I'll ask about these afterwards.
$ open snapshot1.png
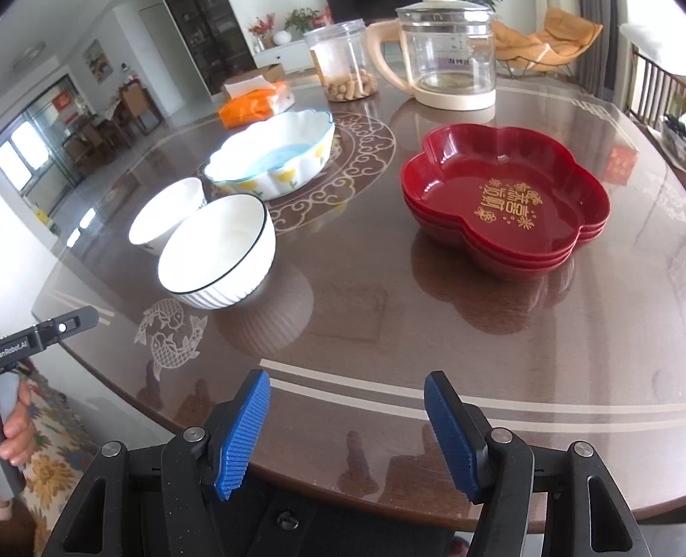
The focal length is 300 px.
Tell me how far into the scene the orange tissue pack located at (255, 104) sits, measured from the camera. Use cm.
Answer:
The orange tissue pack located at (255, 104) appears at a camera distance of 52.2 cm.
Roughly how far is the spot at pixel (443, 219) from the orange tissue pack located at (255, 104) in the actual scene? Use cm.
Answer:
Going straight from the spot at pixel (443, 219) to the orange tissue pack located at (255, 104) covers 51.7 cm.
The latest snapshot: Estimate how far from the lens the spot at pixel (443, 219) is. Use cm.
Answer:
The spot at pixel (443, 219) has a depth from the camera of 19.6 cm.
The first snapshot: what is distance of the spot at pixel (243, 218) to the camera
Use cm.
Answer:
In camera coordinates, the spot at pixel (243, 218) has a depth of 26.2 cm.
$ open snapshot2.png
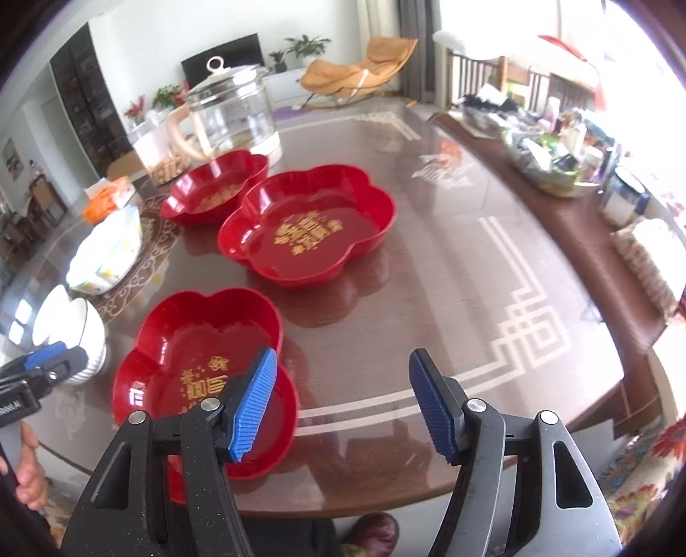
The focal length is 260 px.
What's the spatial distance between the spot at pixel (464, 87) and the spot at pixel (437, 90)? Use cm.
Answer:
As the crow flies, the spot at pixel (464, 87) to the spot at pixel (437, 90) is 34.2 cm.
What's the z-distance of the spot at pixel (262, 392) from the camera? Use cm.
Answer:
Measured from the camera, the spot at pixel (262, 392) is 9.5 cm away.
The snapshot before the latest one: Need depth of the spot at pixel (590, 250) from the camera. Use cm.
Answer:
The camera sees the spot at pixel (590, 250) at a depth of 20.4 cm.
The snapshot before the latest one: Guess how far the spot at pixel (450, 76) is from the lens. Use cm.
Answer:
The range from the camera to the spot at pixel (450, 76) is 37.3 cm.
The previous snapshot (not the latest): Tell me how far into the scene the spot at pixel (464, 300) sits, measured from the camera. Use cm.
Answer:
The distance from the camera to the spot at pixel (464, 300) is 21.1 cm.
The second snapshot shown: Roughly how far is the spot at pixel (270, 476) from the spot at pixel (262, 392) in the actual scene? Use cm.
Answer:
The spot at pixel (262, 392) lies at a distance from the spot at pixel (270, 476) of about 11.4 cm.
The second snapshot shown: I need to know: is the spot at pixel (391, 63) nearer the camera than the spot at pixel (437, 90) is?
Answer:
Yes
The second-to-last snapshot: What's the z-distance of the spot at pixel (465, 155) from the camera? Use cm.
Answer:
The spot at pixel (465, 155) sits 26.9 cm from the camera.
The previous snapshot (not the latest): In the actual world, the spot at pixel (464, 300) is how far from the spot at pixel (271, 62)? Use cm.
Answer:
The spot at pixel (464, 300) and the spot at pixel (271, 62) are 331.2 cm apart.
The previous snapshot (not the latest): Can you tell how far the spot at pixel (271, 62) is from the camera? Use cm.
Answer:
Seen from the camera, the spot at pixel (271, 62) lies at a depth of 247.2 cm.
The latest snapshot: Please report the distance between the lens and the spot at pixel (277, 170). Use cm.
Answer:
The spot at pixel (277, 170) appears at a camera distance of 39.8 cm.
